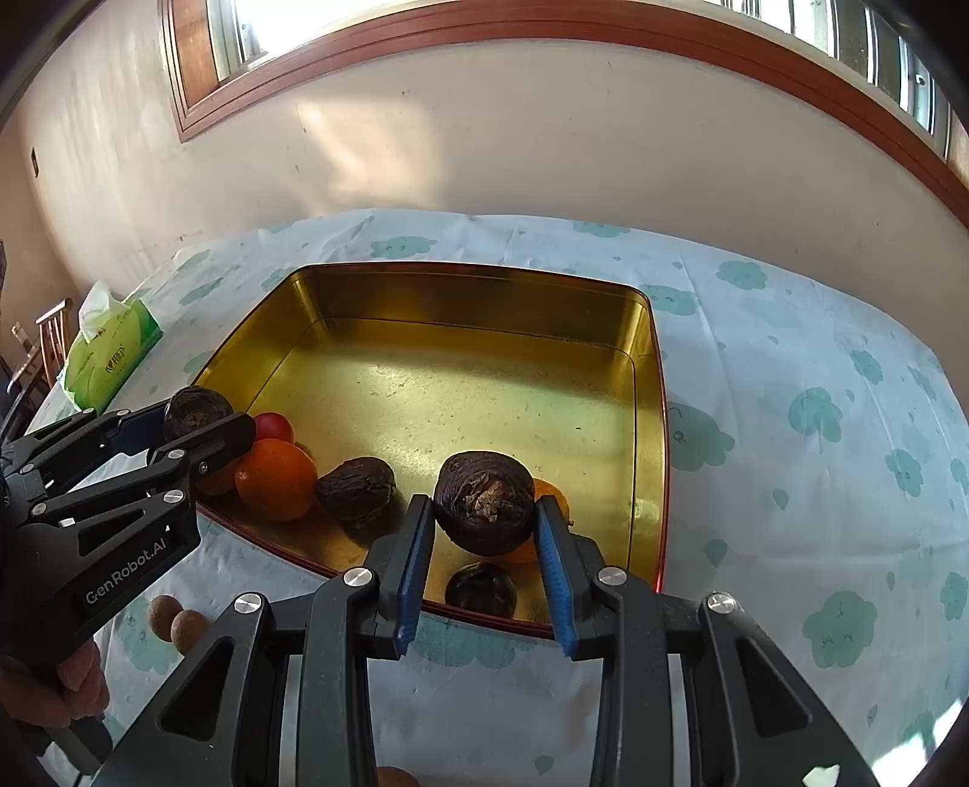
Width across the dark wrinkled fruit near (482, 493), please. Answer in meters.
0.031 meters.
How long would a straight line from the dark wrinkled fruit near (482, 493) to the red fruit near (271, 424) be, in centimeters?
12.9 centimeters.
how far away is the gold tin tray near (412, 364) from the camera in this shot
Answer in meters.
0.228 meters.
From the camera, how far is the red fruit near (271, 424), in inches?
6.8 inches.
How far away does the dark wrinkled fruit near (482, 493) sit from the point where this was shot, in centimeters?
11.2 centimeters.
